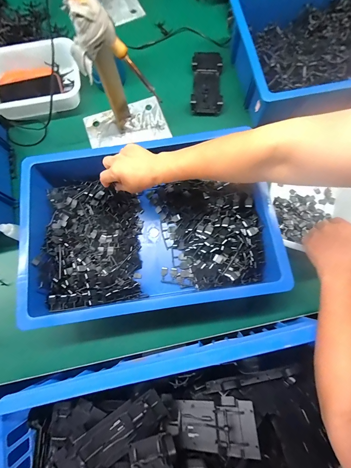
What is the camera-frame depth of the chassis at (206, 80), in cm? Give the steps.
Edge pixels: (206, 52), (206, 116)
Actual size across the view ~ 16.7 cm
Apparent size = 116 - 52 = 64 px
Focal length ~ 220 px
Distance = focal length * actual size / apparent size = 220 * 16.7 / 64 = 57.4 cm
